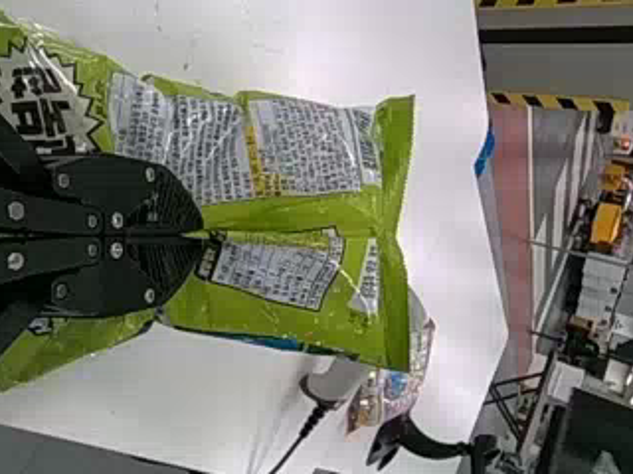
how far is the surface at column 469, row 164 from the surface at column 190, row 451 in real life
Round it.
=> 0.54 m
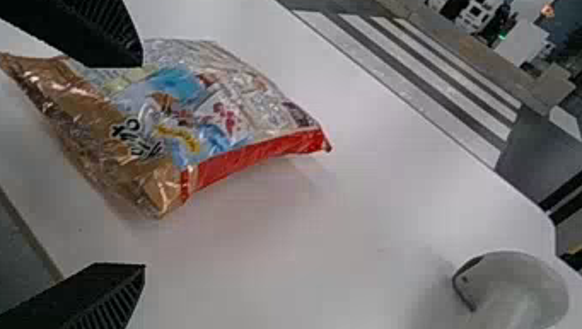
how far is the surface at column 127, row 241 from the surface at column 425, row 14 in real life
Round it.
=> 7.63 m
